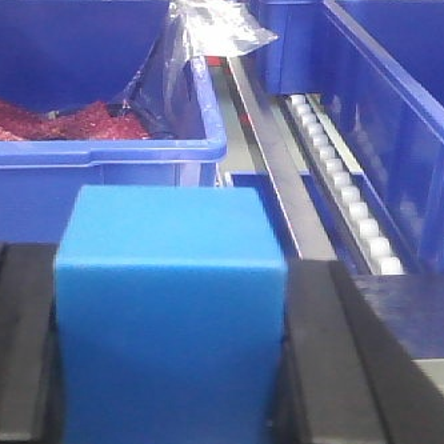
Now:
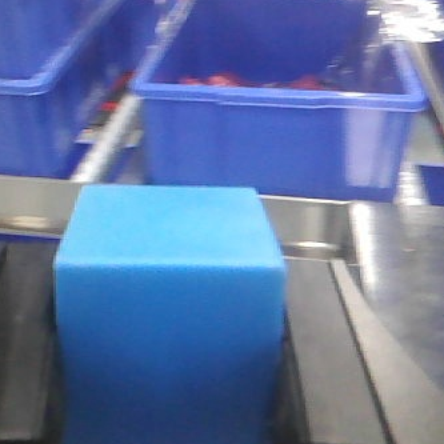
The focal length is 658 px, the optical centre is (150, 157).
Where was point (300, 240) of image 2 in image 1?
hidden
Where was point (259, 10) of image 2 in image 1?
[38, 16]
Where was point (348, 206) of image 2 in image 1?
hidden
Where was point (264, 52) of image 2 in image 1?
[50, 69]
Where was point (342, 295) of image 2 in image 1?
on the gripper
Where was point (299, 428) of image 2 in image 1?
on the gripper
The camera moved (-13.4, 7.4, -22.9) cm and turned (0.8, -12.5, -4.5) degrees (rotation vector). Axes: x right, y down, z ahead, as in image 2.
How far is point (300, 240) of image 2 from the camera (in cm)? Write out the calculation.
Same point in image 1: hidden, so can't triangulate
Estimated depth ≈ 83.5 cm
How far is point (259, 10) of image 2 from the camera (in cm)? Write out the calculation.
Same point in image 1: (38, 16)
Lens distortion: small
With the camera's turn undone = (38, 16) rotated by (-0.8, 12.5, 4.5) degrees = (193, 25)
Parallax in x = 193 − 259 = -66 px
Pixels from centre = 193 − 150 = 43 px
Depth = (focal length × move right − pixels from centre × move ahead) / parallax = (658 × (-13.4) − 43 × (-22.9)) / (-66) = (-8817.2 − (-984.7)) / (-66) = -7832.5 / (-66) = 118.7 cm
